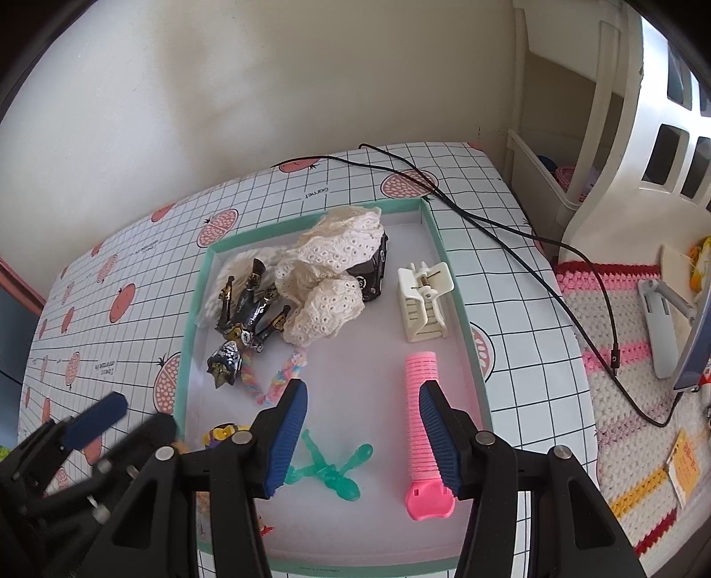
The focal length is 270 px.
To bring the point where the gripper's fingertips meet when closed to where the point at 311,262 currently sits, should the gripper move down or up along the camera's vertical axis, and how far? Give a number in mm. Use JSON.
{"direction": "up", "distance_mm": 70}

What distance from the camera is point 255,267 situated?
0.683 feet

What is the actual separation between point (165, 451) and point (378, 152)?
15.99 inches

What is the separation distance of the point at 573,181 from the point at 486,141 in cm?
22.5

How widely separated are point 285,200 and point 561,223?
0.357m

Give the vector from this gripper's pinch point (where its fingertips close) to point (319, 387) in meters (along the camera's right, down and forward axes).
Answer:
(-0.032, 0.019, 0.069)

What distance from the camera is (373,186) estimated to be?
0.306 metres

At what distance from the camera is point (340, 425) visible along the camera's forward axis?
0.602 ft

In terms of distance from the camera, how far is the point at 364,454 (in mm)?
158

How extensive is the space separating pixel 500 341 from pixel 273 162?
1.534 ft

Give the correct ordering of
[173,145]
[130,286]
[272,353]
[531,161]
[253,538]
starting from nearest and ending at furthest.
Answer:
[253,538] → [272,353] → [531,161] → [130,286] → [173,145]

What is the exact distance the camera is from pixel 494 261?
229 millimetres

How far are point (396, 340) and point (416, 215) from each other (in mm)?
129

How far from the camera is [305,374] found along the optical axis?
0.205 m

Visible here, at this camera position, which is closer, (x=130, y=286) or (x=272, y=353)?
(x=272, y=353)

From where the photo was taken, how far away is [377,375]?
0.644ft

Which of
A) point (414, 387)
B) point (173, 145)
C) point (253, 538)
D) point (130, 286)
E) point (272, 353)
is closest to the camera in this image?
point (253, 538)

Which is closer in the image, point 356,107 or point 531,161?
point 531,161

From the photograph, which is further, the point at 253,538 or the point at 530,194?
the point at 530,194

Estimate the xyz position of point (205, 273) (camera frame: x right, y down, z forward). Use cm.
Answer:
(-16.1, -4.2, 24.8)

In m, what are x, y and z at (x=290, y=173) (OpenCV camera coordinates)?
(-0.103, -0.207, 0.355)

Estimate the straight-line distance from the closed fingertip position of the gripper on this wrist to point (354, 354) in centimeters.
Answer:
7.8

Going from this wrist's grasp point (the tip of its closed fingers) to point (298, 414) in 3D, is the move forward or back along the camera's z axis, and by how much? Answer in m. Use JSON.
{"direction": "back", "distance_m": 0.025}

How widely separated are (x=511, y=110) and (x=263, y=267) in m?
0.466

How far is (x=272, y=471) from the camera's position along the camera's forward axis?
0.223ft

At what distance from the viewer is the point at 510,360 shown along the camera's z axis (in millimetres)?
186

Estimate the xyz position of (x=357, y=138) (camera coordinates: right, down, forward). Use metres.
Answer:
(-0.005, -0.299, 0.397)
